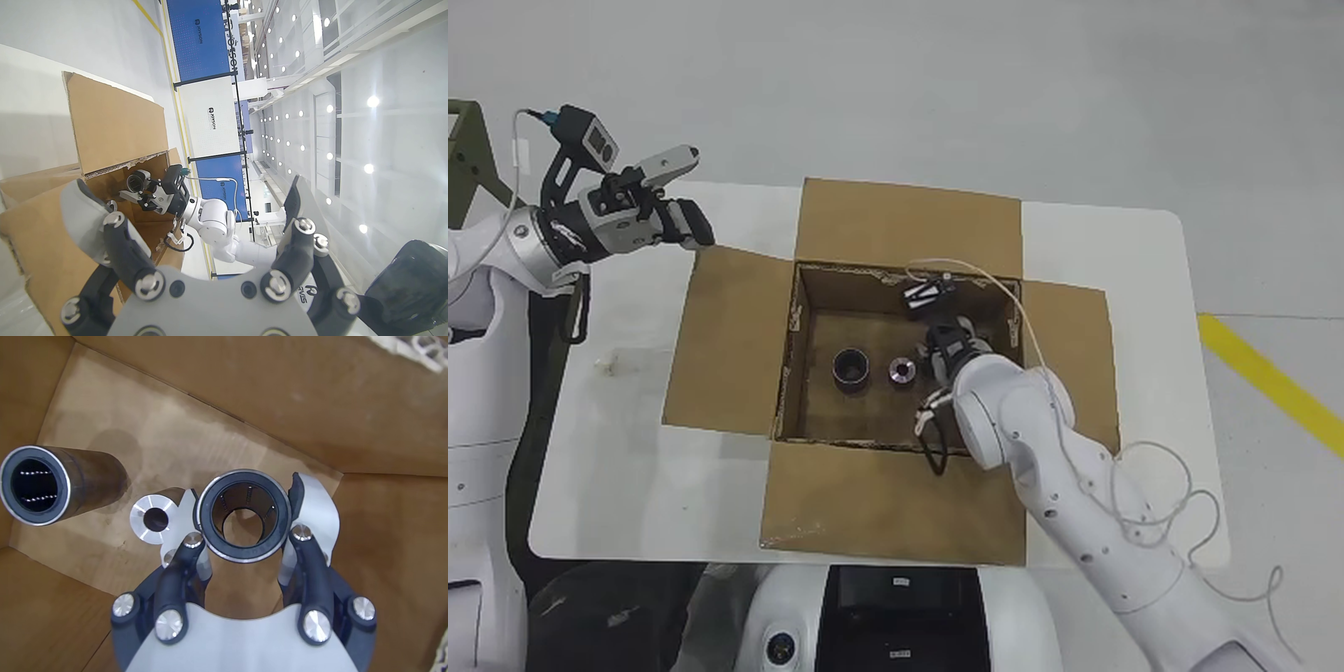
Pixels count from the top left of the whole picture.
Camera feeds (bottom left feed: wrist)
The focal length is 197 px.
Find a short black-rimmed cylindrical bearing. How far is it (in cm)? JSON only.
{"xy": [241, 549], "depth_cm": 9.8}
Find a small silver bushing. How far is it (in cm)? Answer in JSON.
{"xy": [154, 519], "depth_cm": 14.6}
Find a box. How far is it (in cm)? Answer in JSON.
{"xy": [241, 364], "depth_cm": 8.7}
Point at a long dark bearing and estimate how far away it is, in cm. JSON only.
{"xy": [34, 484], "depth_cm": 12.6}
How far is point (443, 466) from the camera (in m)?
0.09
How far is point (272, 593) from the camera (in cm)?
20.5
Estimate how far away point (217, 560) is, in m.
0.20
